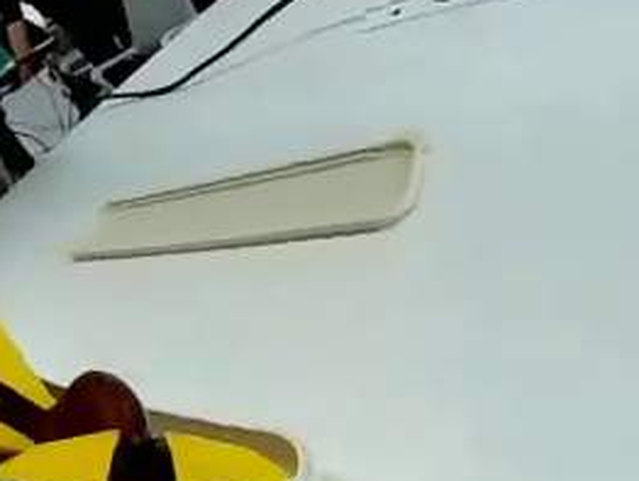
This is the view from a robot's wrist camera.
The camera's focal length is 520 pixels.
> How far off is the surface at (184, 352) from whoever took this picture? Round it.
21 cm
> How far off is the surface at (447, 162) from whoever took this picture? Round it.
23 cm
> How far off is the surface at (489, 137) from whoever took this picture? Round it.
23 cm
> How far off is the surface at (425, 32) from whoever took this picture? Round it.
34 cm
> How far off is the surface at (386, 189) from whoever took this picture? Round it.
24 cm
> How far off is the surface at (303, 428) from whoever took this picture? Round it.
16 cm
